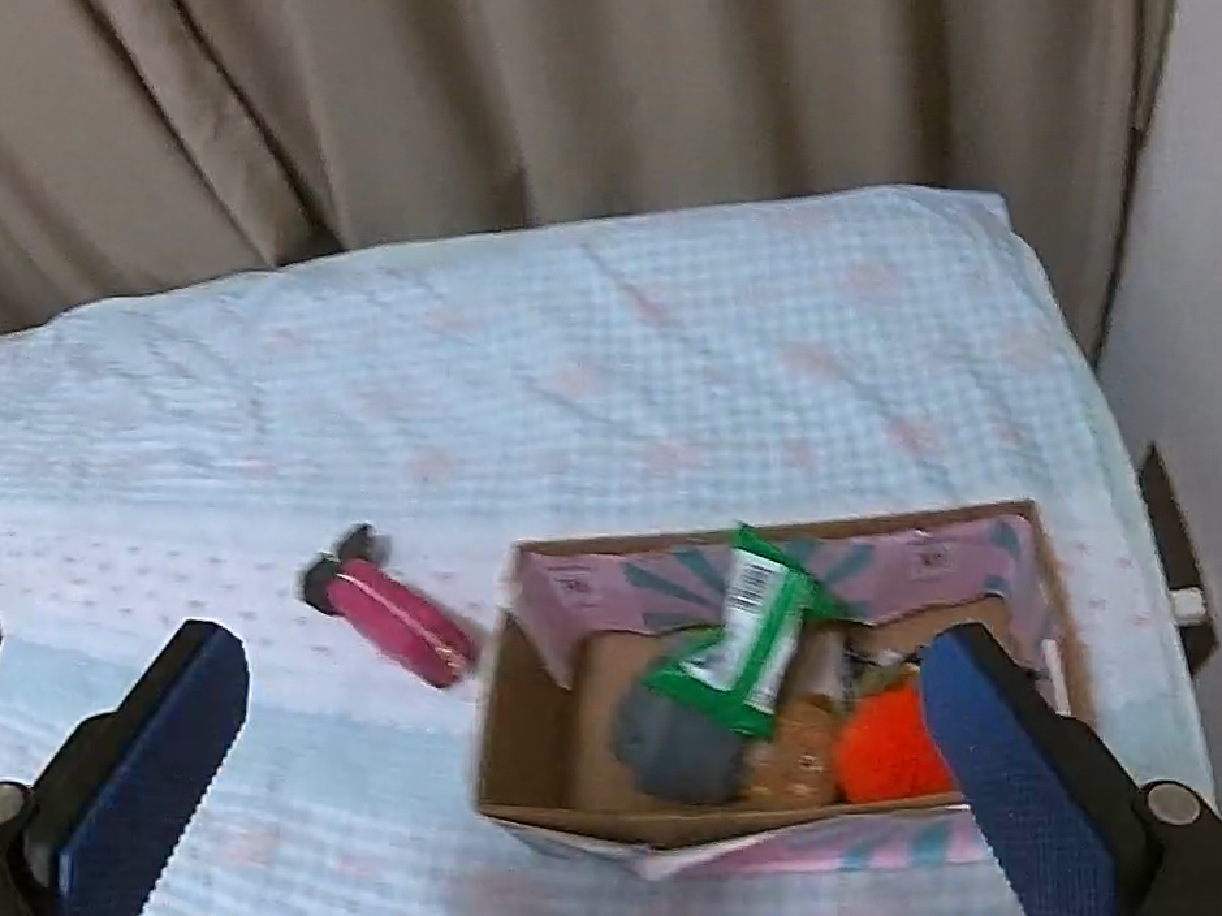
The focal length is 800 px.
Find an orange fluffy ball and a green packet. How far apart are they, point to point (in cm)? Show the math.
Orange fluffy ball: at (890, 755), depth ≈ 33.9 cm
Green packet: at (724, 673), depth ≈ 39.2 cm
Difference across the image ≈ 8.2 cm
Depth difference = 39.2 - 33.9 = 5.3 cm
Distance = sqrt(difference across the image^2 + depth difference^2) = sqrt(8.2^2 + 5.3^2) = 9.8 cm
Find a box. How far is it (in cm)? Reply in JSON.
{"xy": [594, 608], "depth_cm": 50.2}
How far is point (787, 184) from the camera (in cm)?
87.5
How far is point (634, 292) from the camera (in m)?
0.730
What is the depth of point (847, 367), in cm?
62.9
